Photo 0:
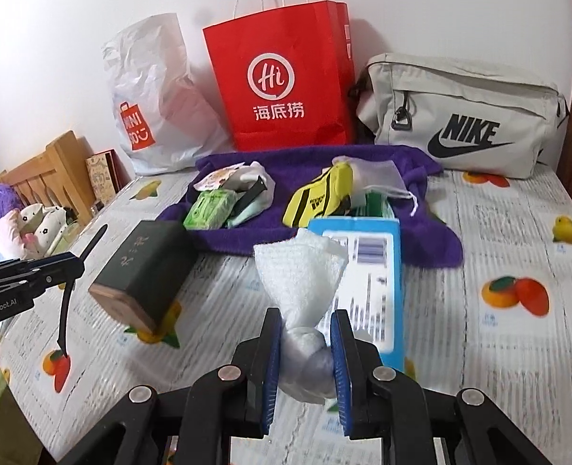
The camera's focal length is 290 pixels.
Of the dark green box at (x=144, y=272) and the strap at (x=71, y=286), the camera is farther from the dark green box.
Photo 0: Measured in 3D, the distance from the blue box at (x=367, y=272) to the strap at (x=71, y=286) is 0.259 metres.
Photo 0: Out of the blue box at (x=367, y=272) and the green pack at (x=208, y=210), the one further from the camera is the green pack.
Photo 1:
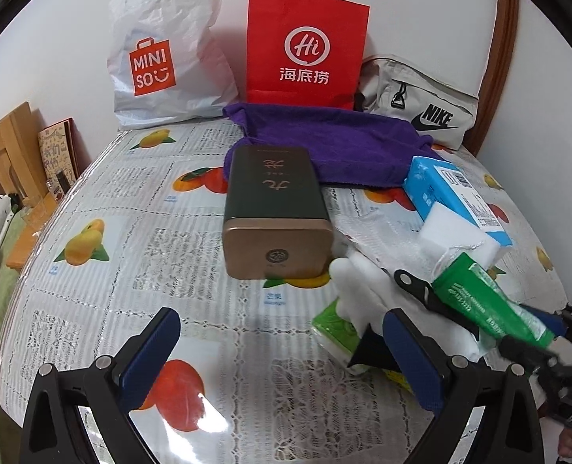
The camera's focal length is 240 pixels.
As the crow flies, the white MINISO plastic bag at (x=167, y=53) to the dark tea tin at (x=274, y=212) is 0.347 metres.
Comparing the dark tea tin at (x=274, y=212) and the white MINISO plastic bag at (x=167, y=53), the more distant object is the white MINISO plastic bag.
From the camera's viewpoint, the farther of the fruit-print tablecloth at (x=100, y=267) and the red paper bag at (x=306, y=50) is the red paper bag.
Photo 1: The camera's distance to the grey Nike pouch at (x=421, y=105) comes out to 0.424 metres.
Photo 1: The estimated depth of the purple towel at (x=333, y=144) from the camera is 0.379 metres.
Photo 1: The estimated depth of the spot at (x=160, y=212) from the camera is 0.242 metres.
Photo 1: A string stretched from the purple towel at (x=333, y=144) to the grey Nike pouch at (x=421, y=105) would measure 0.263 metres.
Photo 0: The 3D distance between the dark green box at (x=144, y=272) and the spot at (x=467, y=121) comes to 0.468 metres.
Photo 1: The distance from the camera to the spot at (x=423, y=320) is 0.141 metres.
